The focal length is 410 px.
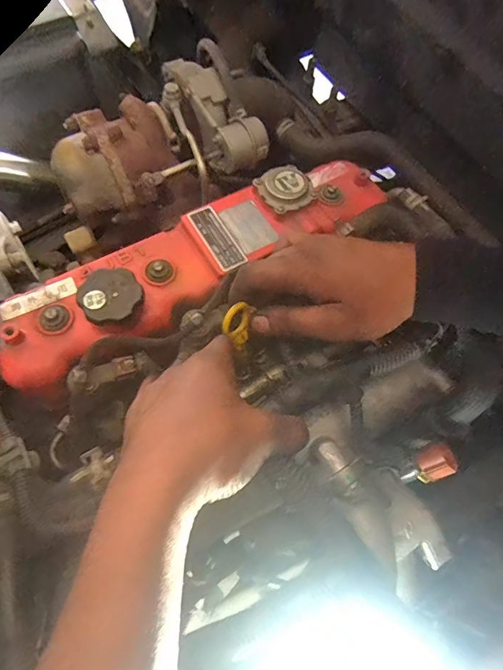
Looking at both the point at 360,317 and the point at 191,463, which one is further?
the point at 360,317

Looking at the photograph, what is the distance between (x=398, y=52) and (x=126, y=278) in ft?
1.988

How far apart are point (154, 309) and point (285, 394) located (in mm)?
161

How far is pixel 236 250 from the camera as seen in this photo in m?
0.406

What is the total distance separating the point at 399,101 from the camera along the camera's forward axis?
71.6cm

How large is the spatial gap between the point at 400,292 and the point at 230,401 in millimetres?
148

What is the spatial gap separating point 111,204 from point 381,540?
1.483 ft

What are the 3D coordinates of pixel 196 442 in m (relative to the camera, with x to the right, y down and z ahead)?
(-0.031, 0.061, 0.233)

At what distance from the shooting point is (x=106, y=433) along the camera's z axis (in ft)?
1.246

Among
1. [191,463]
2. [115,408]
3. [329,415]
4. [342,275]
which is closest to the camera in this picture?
[191,463]

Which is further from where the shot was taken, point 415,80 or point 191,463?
point 415,80

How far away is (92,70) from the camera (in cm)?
61.9

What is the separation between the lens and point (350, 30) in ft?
2.340

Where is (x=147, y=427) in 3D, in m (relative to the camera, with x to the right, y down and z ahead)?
(-0.062, 0.055, 0.243)

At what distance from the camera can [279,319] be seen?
31.8cm

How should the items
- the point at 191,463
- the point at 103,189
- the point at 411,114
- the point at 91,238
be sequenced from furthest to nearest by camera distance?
the point at 411,114
the point at 91,238
the point at 103,189
the point at 191,463

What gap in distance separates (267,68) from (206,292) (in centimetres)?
44.8

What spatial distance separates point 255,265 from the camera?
0.317 m

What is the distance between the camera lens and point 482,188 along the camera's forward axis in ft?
2.269

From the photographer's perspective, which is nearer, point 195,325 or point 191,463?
point 191,463

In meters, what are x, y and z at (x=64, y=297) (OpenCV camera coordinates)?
(-0.177, -0.035, 0.384)

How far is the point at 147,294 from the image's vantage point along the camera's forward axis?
1.291ft

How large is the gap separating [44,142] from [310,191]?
0.479 metres
